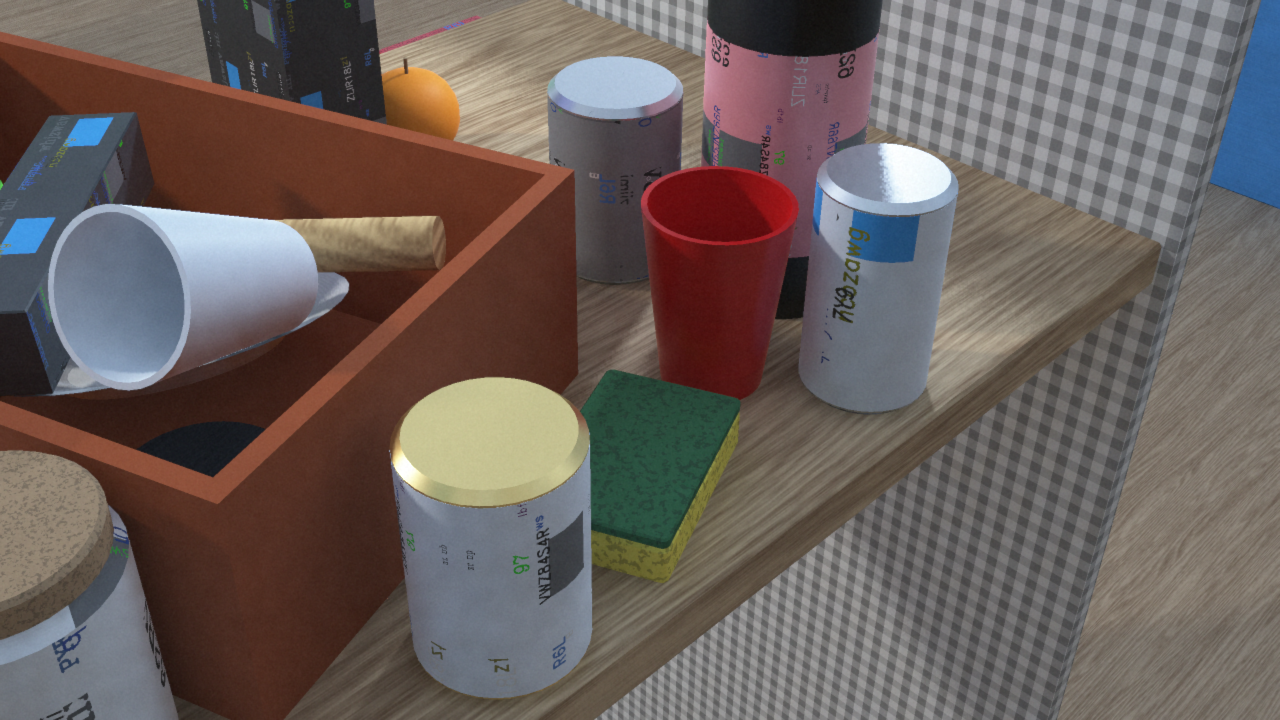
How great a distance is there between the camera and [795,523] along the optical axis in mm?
645

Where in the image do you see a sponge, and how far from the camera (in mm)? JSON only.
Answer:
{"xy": [653, 468], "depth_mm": 631}

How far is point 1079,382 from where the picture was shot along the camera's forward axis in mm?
933

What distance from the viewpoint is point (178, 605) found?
51.9 cm

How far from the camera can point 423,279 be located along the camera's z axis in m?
0.730

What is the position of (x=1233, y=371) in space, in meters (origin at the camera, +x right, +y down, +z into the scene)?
(0.968, 0.019, 2.294)

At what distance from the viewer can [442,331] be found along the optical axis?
58.4 centimetres

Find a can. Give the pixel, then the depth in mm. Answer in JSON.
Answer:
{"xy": [614, 155], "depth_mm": 749}

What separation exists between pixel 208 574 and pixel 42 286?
17.1cm

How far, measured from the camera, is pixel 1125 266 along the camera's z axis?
824 mm

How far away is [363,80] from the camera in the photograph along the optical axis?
817mm

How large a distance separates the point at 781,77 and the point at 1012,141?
0.259 meters

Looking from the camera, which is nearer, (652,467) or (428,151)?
(652,467)

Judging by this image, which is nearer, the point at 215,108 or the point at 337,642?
the point at 337,642

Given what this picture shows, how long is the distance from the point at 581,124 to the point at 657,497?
0.746ft

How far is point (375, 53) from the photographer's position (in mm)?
814

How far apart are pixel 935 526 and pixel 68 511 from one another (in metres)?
0.756

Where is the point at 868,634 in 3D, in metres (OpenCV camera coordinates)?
(0.196, 0.235, 1.206)

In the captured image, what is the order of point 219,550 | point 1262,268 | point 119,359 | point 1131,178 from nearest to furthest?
point 219,550, point 119,359, point 1131,178, point 1262,268
